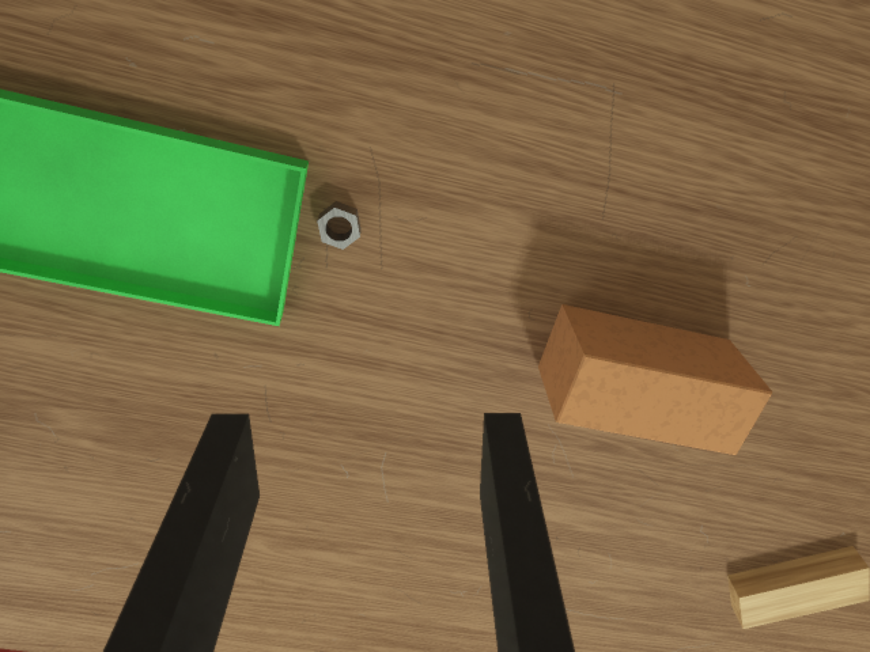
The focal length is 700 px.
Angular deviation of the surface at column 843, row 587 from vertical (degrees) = 90°
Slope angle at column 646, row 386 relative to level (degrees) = 0°
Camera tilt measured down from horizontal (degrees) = 61°
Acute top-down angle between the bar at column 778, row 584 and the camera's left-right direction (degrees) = 17°
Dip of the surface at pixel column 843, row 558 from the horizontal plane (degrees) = 90°
